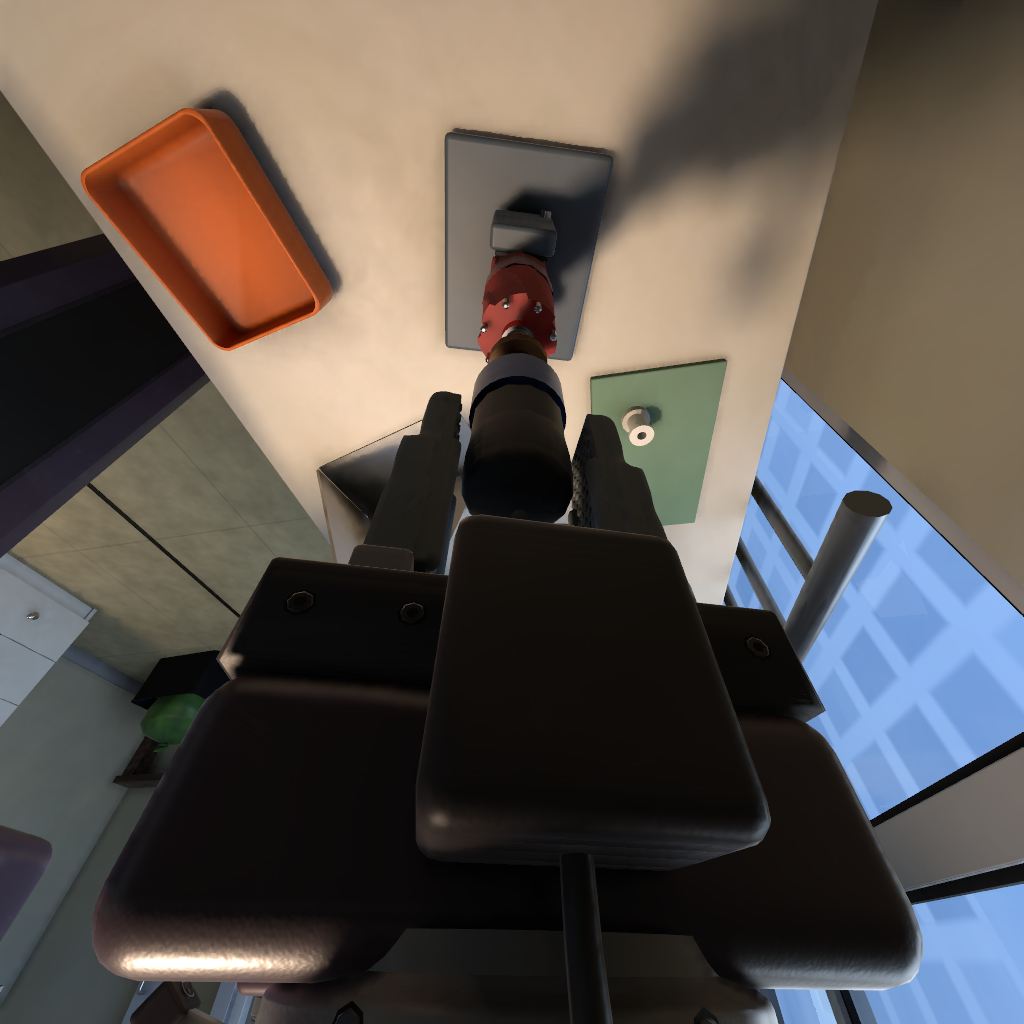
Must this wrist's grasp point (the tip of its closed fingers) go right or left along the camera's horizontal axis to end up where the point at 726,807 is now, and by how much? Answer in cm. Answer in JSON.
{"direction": "right", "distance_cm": 1.6}

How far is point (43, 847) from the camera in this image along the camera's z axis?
1.010 feet

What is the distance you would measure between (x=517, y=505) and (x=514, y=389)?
46 millimetres

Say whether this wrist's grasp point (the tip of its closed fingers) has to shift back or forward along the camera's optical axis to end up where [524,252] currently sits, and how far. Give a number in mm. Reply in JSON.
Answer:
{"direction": "forward", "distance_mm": 125}

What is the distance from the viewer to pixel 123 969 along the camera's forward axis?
0.040 meters

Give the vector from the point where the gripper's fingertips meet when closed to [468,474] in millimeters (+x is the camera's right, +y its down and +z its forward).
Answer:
(-16, 17, -31)

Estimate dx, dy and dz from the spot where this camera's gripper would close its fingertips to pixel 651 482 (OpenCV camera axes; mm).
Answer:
(165, -7, 344)

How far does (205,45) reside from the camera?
26.9 cm

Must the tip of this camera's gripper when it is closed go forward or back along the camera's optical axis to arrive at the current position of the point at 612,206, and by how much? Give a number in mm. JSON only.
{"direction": "forward", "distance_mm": 168}

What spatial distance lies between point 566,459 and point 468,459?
30mm

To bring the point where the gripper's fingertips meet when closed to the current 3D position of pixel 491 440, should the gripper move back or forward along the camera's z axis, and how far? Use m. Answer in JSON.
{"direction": "back", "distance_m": 0.030}

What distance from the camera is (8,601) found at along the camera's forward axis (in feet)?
5.640

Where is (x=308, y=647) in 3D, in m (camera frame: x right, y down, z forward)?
(-0.030, 0.020, 0.062)

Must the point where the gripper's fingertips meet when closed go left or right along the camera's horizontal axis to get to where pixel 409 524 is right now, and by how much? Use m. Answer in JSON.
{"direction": "left", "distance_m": 0.026}

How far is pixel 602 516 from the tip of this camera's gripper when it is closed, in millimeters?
58

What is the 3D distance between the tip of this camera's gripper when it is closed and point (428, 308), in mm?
281

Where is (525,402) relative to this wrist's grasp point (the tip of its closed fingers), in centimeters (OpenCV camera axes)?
(0.2, -0.8, -1.6)

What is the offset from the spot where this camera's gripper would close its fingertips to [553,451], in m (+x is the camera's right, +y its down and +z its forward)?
(0.010, 0.010, -0.032)

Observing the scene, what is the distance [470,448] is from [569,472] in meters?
0.032

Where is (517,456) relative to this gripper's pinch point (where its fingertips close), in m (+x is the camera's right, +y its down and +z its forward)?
(-0.001, 0.012, -0.037)
